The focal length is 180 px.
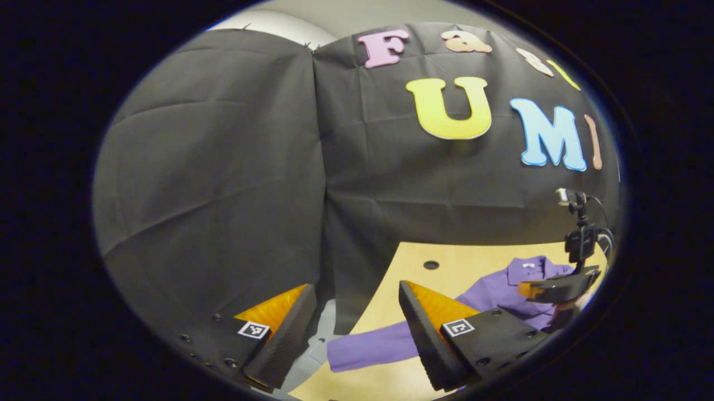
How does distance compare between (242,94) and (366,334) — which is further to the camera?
(242,94)

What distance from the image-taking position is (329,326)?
3.133 feet

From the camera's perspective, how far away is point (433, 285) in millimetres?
479

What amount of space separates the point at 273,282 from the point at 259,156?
0.615 metres

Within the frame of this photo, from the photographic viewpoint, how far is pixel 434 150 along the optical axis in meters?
0.657

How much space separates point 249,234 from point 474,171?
929 mm

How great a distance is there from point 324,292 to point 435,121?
1.242 m

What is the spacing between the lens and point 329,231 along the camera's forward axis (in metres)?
1.046

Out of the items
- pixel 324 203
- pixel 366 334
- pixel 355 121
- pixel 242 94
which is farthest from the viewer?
pixel 324 203

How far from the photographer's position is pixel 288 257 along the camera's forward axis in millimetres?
763

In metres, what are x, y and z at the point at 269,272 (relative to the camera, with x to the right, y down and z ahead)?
(-0.382, 0.337, 0.654)

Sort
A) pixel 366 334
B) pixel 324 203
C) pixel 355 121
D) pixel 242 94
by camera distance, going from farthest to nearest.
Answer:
pixel 324 203 → pixel 355 121 → pixel 242 94 → pixel 366 334

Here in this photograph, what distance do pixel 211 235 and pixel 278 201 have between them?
1.119 ft

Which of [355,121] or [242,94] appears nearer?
[242,94]

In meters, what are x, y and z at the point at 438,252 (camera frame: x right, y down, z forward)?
(0.336, 0.224, 0.658)

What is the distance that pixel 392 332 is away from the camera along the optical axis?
0.321 metres

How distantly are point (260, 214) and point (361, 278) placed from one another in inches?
30.24

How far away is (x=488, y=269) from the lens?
461 mm

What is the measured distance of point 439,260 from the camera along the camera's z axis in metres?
0.599

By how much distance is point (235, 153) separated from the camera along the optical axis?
525mm

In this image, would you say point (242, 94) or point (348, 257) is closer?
point (242, 94)

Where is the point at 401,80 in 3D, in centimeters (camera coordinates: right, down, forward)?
(20.8, -66.6, 63.1)

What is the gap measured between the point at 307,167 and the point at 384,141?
1.331 feet
